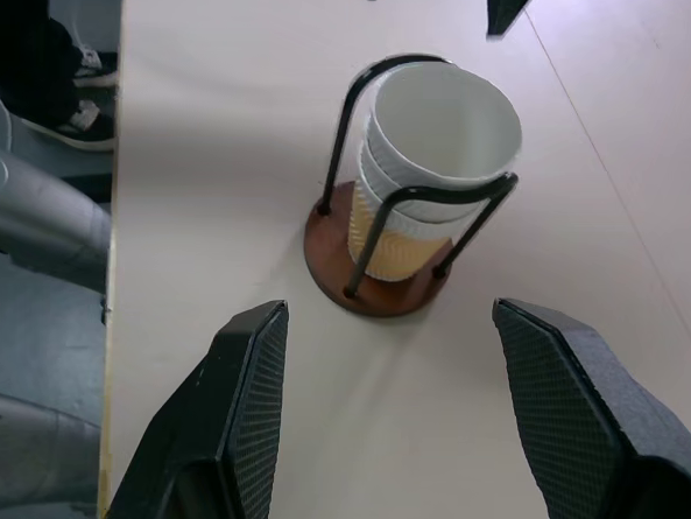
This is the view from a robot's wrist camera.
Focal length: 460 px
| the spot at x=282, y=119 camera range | 0.36 meters |
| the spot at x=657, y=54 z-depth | 0.50 meters |
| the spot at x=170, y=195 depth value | 0.32 meters |
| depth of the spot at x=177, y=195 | 0.32 meters |
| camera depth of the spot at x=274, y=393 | 0.08 meters |
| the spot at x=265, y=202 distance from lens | 0.33 meters |
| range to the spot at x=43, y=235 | 0.45 meters |
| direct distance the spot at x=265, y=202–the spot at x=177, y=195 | 0.06 meters |
